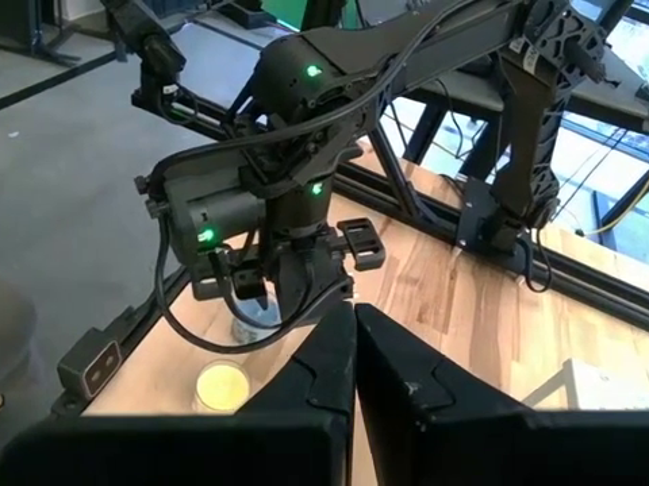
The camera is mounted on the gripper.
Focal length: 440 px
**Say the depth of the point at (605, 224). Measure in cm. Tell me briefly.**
The camera is 257.0 cm from the point at (605, 224).

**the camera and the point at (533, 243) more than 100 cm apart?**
No

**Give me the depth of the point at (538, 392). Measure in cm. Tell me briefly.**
41.6 cm.

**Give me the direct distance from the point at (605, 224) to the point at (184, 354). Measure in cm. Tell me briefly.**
About 277.9 cm.

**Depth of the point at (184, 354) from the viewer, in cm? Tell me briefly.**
The point at (184, 354) sits about 45.6 cm away.

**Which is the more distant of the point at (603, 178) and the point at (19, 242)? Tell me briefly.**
That would be the point at (603, 178).

